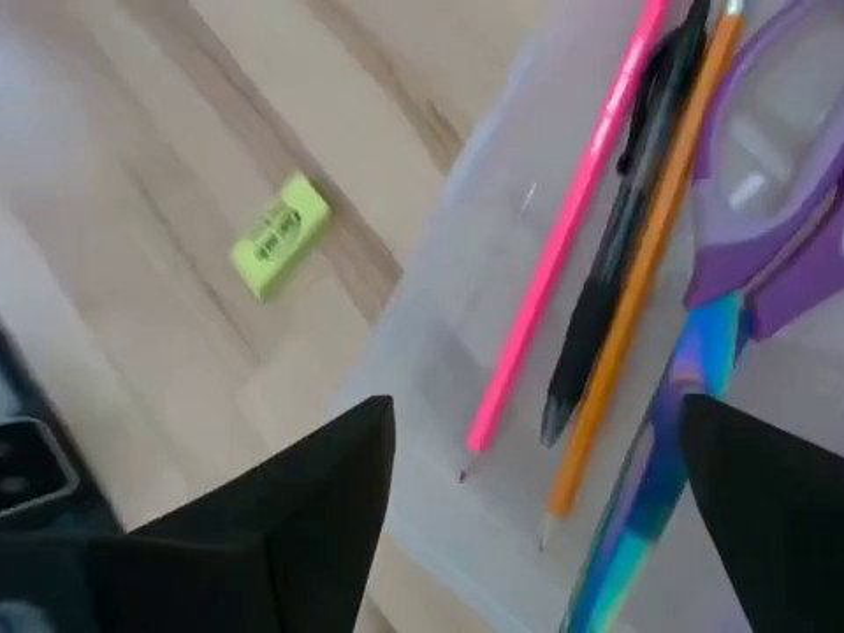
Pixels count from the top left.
If the camera panned right, would the orange pencil @ (683, 146)'s distance from the centre of the view grow?
=> no
If the pink pen @ (589, 169) got shoved toward the purple-handled scissors @ (781, 261), would it move to the right from the camera's view?
=> yes
If the pink pen @ (589, 169) started tipping sideways toward the purple-handled scissors @ (781, 261), which side of the pink pen @ (589, 169), left or right as the camera sees it, would need a brace?
=> right
